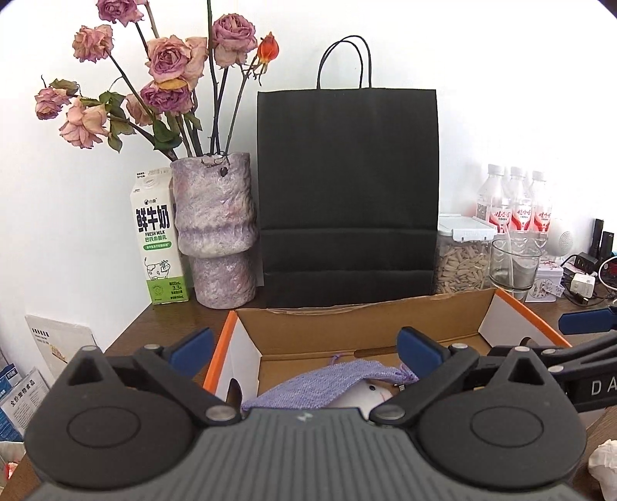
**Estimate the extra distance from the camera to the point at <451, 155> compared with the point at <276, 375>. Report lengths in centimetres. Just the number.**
15.6

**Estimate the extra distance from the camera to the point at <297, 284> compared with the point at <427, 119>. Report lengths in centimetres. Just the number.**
9.6

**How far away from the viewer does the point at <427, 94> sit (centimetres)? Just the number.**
31.6

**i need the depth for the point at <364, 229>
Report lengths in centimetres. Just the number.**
39.4

